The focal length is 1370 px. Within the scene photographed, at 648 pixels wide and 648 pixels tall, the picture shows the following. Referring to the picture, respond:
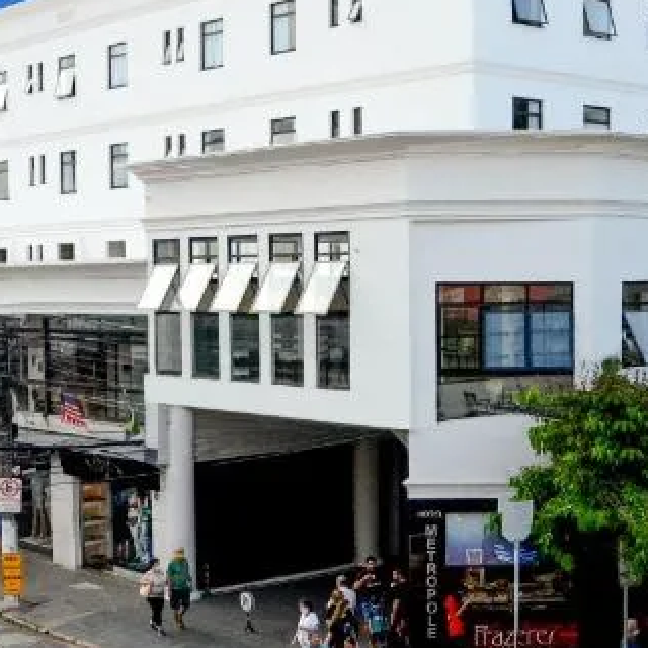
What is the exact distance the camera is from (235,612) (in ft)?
92.9

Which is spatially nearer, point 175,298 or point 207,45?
point 175,298

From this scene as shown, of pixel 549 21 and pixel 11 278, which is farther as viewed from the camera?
pixel 11 278

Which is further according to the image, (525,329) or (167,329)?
(167,329)

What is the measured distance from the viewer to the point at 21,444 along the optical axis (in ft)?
112

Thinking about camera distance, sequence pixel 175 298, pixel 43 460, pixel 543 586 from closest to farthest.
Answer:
pixel 543 586
pixel 175 298
pixel 43 460

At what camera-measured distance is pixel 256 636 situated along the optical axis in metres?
26.3

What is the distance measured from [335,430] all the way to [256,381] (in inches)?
214

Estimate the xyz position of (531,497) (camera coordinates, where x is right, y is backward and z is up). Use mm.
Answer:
(3368, -22004, -2810)

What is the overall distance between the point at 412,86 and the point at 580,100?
12.8 feet

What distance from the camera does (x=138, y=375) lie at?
105 ft

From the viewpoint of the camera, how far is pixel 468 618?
2339cm

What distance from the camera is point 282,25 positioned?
32935 millimetres

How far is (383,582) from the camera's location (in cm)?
2820

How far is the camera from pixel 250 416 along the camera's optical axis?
30.1 meters

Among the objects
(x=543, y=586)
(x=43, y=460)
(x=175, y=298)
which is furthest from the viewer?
(x=43, y=460)

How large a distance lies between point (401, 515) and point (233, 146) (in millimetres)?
10033

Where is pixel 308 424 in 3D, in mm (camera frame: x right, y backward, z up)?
(-346, -31379, -2299)

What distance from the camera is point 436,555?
23.5 m

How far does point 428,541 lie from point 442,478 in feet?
3.67

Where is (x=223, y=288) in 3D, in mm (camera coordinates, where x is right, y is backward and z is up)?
(-1951, -26949, 687)

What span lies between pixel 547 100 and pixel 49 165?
692 inches

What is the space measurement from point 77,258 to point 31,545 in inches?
351
